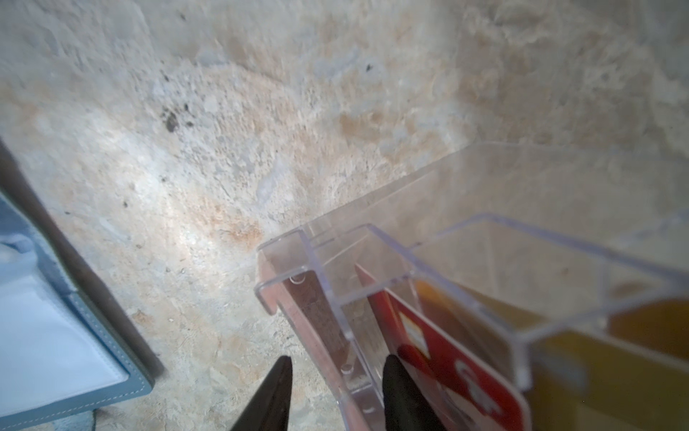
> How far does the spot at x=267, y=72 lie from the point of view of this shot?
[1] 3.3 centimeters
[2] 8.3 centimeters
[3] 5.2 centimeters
2
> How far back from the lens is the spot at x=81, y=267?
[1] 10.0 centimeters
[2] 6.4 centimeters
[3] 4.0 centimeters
1
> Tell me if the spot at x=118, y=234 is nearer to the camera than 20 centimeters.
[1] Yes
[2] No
1
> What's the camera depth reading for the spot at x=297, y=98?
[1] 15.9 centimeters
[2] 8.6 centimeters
2
